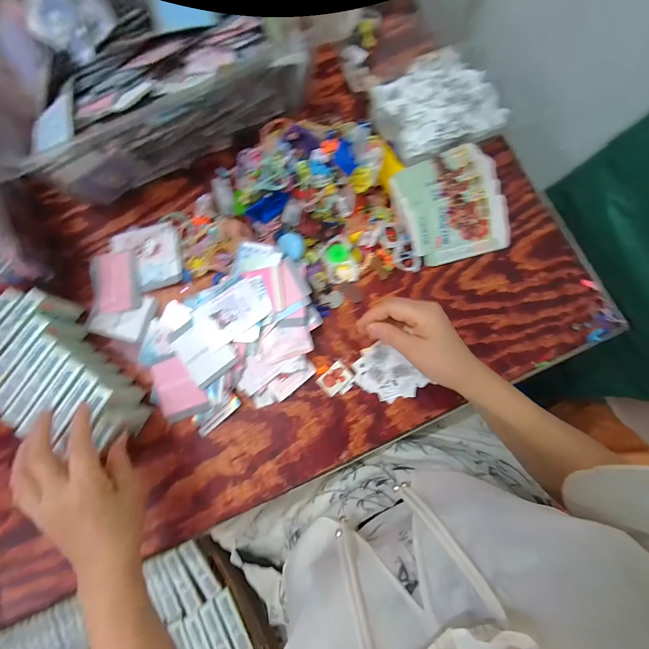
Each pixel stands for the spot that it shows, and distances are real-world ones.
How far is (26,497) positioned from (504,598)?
389 millimetres

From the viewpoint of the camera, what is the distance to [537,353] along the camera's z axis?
0.42m

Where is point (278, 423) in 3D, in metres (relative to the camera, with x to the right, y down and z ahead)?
(-0.062, 0.131, 0.399)

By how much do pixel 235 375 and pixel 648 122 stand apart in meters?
0.72

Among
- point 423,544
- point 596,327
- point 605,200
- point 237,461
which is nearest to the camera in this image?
point 423,544

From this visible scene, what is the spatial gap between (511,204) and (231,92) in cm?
44.8

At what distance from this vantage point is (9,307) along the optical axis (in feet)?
1.18

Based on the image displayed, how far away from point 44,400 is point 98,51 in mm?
464

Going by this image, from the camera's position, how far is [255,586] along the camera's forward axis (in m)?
0.45

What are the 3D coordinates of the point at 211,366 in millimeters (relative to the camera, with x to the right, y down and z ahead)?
(-147, 55, 393)

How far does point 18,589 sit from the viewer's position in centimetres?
36.0

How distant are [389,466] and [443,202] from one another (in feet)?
1.17

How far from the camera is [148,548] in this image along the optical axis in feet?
1.18

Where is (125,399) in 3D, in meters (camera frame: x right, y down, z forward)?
(-0.256, 0.096, 0.388)

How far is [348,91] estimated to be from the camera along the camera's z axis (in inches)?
19.72

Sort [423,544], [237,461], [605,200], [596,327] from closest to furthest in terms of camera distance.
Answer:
1. [423,544]
2. [237,461]
3. [596,327]
4. [605,200]

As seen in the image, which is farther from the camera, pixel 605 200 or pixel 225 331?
pixel 605 200

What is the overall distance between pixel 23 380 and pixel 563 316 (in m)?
0.70

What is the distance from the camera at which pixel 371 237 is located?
1.476 feet

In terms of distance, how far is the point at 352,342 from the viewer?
0.42m

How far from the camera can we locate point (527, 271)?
449 millimetres

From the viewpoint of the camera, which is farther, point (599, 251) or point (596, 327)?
point (599, 251)

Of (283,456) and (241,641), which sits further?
(241,641)
